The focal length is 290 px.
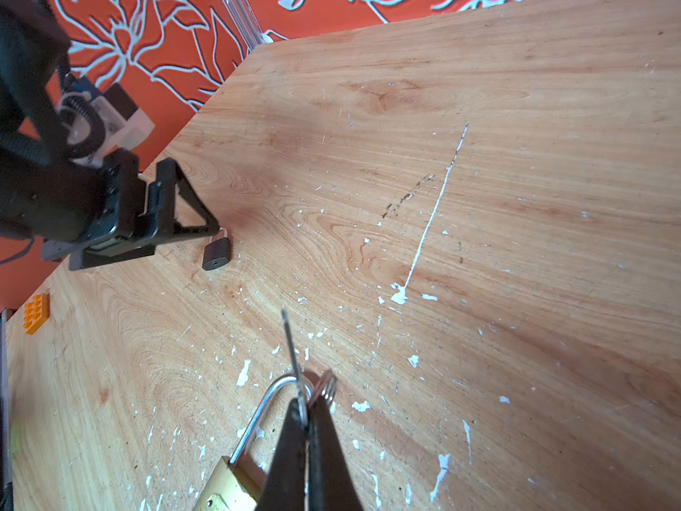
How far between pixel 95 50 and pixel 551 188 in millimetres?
693

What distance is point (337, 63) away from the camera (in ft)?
1.461

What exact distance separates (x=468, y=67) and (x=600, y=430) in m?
0.317

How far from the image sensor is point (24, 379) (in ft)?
1.124

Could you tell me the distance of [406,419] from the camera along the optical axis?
186 millimetres

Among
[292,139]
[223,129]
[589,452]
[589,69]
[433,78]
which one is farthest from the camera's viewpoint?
[223,129]

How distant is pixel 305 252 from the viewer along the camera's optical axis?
11.02 inches

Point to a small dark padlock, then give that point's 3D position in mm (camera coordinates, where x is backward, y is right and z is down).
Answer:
[217, 253], at (-310, -139, -3)

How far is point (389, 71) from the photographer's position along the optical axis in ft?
1.247

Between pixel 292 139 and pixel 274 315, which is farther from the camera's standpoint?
pixel 292 139

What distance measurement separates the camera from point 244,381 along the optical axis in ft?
0.771

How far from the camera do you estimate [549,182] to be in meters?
0.231

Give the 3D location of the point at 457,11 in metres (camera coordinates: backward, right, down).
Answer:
(-0.390, 0.150, -0.298)

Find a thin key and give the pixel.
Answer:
(291, 349)

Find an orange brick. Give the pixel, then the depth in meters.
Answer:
(35, 313), 0.394 meters

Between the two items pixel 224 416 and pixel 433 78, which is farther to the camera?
pixel 433 78

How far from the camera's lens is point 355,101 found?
37.4 centimetres

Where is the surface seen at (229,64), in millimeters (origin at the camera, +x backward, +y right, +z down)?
(-644, -264, -421)

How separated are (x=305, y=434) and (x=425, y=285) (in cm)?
16.5

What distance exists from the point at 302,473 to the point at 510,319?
171 millimetres
